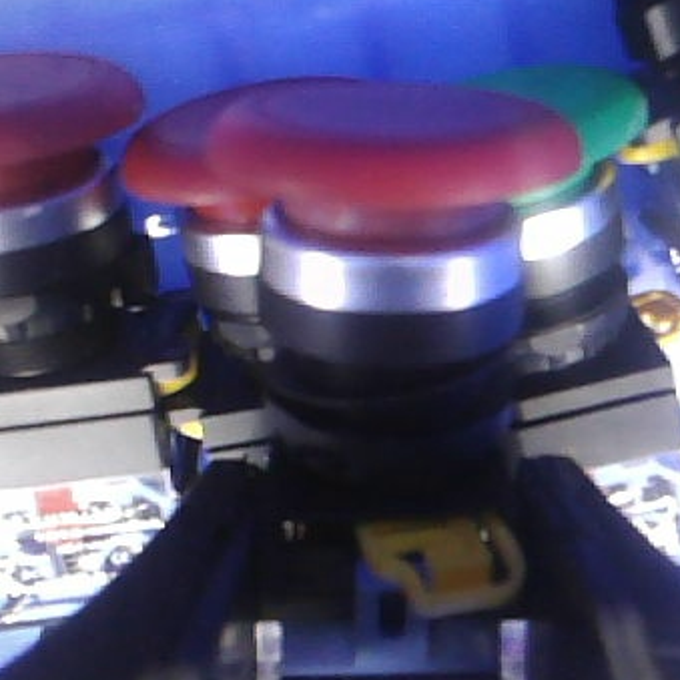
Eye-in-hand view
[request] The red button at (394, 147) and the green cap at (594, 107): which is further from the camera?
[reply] The green cap.
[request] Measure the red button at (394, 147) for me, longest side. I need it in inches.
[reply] 1.4 inches.
